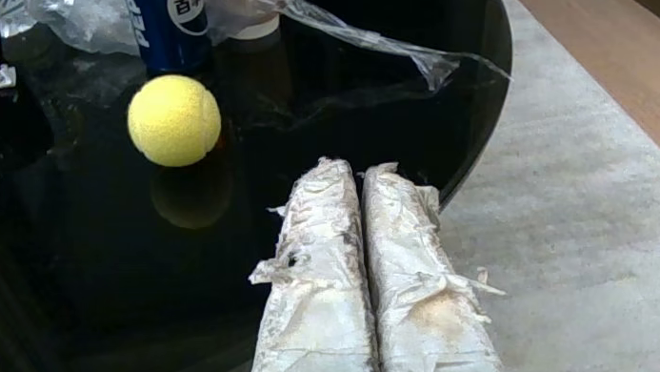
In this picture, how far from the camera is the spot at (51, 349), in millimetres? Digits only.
344
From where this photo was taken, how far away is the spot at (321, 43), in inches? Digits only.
23
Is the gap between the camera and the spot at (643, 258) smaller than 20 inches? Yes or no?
No.
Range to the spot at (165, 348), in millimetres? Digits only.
343
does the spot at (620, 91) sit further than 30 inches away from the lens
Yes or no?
Yes.
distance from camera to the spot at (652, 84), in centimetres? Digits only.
129
